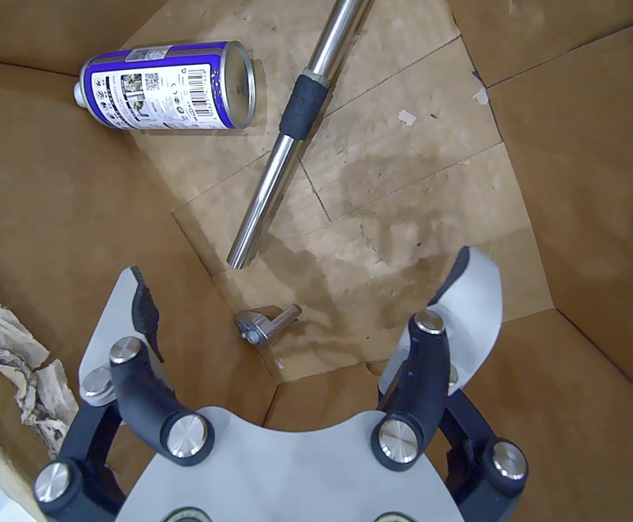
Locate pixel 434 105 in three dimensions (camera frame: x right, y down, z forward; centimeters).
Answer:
(6.7, -8.9, 16.2)

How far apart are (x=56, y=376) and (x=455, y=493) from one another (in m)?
0.147

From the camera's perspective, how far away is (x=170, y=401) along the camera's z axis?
6.8cm

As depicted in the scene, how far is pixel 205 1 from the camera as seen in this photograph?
160mm

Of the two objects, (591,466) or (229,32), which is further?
(229,32)

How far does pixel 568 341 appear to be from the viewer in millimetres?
165

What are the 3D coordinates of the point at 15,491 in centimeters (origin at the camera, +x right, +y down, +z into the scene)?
(-12.1, 9.3, 10.5)

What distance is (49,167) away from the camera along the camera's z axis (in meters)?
0.148

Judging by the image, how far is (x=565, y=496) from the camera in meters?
0.110

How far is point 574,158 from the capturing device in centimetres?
10.8

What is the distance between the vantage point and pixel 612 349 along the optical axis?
134 mm

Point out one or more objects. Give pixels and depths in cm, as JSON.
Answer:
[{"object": "rod", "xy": [306, 95], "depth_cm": 16.0}, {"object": "can", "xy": [166, 85], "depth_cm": 14.4}, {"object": "small fitting", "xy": [265, 327], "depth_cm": 22.9}]

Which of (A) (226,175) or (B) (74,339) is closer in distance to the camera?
(B) (74,339)

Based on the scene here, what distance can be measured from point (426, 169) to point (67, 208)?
0.208 meters

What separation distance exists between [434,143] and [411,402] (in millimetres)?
151

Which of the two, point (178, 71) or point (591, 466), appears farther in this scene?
point (178, 71)

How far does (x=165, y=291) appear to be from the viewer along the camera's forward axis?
19.1cm

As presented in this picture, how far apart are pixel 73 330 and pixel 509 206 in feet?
0.807
